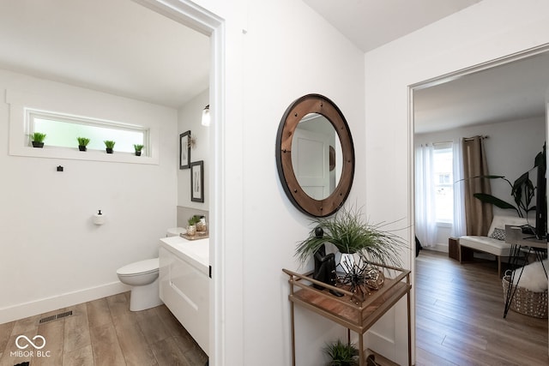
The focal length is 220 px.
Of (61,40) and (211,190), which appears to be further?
(61,40)

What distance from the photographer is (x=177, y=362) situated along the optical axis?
5.32 ft

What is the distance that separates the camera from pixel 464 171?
4.05 meters

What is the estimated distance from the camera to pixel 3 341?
6.08ft

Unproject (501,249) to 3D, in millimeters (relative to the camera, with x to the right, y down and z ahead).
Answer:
(3175, 924, 3148)

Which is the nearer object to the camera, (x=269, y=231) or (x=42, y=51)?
(x=269, y=231)

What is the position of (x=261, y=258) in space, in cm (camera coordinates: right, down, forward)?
(-7, 37, 110)

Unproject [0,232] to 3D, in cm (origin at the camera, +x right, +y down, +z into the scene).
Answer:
(-258, 47, 212)

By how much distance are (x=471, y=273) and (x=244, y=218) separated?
4064 millimetres

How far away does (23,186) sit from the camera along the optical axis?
2.23 meters

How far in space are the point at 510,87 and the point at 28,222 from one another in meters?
5.28

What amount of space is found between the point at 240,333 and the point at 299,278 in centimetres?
36

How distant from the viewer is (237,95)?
1.00 m

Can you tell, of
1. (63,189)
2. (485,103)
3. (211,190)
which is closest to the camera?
(211,190)

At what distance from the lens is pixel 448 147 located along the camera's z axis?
4363 millimetres

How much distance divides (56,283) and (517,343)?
431 centimetres

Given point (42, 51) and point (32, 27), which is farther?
point (42, 51)

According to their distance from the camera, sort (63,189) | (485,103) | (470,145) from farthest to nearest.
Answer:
(470,145) → (485,103) → (63,189)

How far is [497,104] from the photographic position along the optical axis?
9.84ft

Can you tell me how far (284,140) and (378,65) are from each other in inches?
47.4

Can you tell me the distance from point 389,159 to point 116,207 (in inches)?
119

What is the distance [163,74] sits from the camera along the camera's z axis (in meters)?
2.26

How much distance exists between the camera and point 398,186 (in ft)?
5.41
